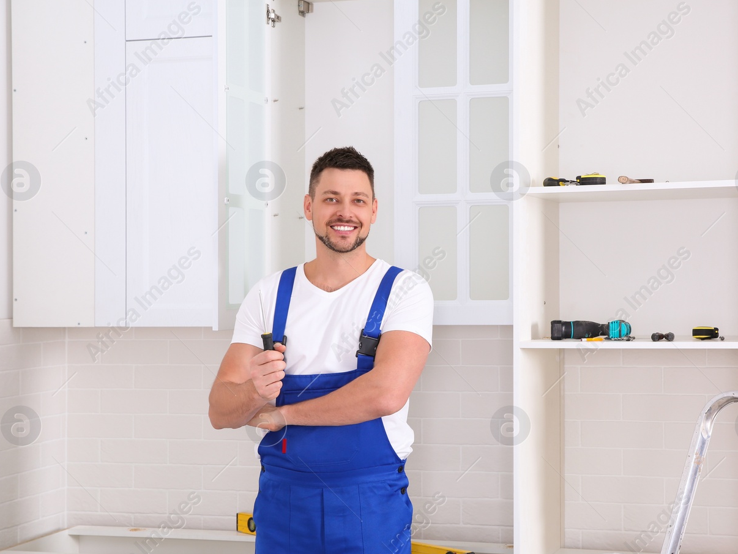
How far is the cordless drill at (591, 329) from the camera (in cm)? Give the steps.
Edges: (550, 329), (631, 329)
Actual size ≈ 25.9 cm
Size in pixels = 631 - 550 = 81 px
Focal length ≈ 860 px
Depth = focal length · actual size / size in pixels = 860 · 25.9 / 81 = 275.0 cm
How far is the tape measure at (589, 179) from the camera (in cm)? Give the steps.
Edges: (575, 179), (605, 178)
Actual size ≈ 9.6 cm
Size in pixels = √((605 - 575)² + (179 - 178)²) = 30 px
Depth = focal length · actual size / size in pixels = 860 · 9.6 / 30 = 275.2 cm
